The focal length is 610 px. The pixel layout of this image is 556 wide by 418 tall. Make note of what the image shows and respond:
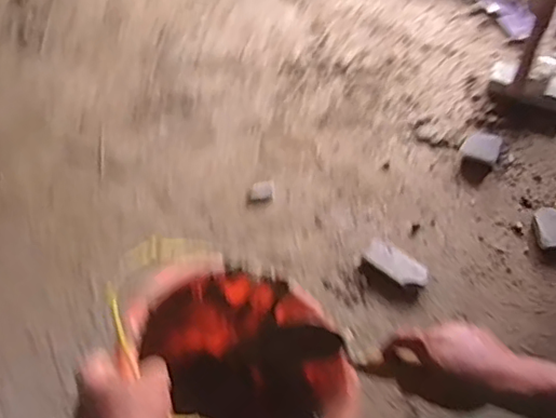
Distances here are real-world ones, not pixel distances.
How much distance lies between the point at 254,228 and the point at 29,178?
0.666m

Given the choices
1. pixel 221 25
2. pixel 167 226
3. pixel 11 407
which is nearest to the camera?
pixel 11 407

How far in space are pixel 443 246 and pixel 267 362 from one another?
0.853 meters

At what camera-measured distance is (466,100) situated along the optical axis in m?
1.843

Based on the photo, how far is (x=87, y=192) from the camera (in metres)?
1.794

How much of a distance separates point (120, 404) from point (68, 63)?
167.3cm

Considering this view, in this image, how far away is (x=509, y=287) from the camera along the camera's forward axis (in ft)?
4.996

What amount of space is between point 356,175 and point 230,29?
0.735 metres

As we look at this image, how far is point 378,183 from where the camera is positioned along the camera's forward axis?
5.685 feet

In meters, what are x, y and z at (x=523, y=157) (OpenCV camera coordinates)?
(0.700, -0.148, 1.711)

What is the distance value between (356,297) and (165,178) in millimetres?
662

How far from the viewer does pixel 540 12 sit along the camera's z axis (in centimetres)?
167.6

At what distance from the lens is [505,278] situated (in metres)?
1.541

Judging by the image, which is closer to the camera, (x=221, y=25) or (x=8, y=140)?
(x=8, y=140)

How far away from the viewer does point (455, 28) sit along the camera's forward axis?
1.981 m

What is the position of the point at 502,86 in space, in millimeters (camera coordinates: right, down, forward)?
(666, -361, 1788)

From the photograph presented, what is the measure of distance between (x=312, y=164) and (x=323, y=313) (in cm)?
100.8

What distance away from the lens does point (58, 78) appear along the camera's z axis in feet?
6.541

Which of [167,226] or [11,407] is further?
[167,226]

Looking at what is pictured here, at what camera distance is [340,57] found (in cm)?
194.7

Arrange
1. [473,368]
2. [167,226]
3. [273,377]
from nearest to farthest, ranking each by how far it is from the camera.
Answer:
[473,368], [273,377], [167,226]

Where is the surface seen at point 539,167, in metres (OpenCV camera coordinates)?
(0.744, -0.117, 1.701)

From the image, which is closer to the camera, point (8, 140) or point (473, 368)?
point (473, 368)
